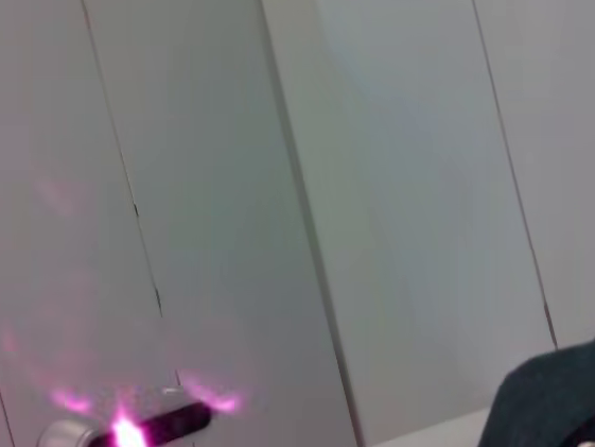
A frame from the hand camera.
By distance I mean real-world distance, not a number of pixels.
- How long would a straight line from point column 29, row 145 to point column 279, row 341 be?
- It's about 0.70m.
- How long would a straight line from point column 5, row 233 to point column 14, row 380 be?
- It's about 0.32m.
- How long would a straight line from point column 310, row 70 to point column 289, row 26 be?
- It's about 0.12m.
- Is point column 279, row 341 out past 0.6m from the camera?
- yes
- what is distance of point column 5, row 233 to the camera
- Depth: 1.40m.
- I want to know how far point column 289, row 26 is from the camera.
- Approximately 1.32m.
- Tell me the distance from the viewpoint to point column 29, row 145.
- That's 1.40m.
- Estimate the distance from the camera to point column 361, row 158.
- It's roughly 1.06m from the lens.
